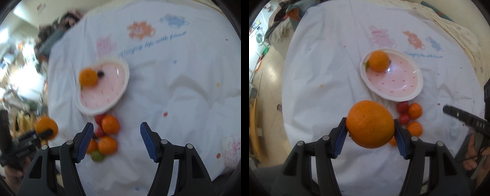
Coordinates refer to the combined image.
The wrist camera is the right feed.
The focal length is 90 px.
Can you estimate how far the point at (308, 122) is from the point at (349, 116)?
(1) 5.8 in
(2) 10.7 in
=> 1
the plate at (417, 92) further than 6 in from cam
(1) Yes
(2) No
=> 1
Which sits further from the lens, the point at (426, 63) or the point at (332, 111)?
(1) the point at (426, 63)
(2) the point at (332, 111)
=> 1
Along the viewing direction, how far away is the point at (428, 73)?
(1) 11.5 in
(2) 17.1 in
=> 1
Quick one: the point at (294, 119) nearer the lens than the point at (349, 116)?
(1) No
(2) Yes
=> 1
What's the depth of the point at (322, 112) in this frame?
(1) 15.8 in
(2) 33.3 in
(3) 7.5 in
(4) 3.6 in
=> 3
Q: distance between the plate at (417, 92) and the point at (332, 111)?
(1) 13.1 in
(2) 6.0 in
(3) 8.9 in
=> 3
For this image, determine the depth of the point at (308, 122).
(1) 4.6 in
(2) 6.8 in
=> 2
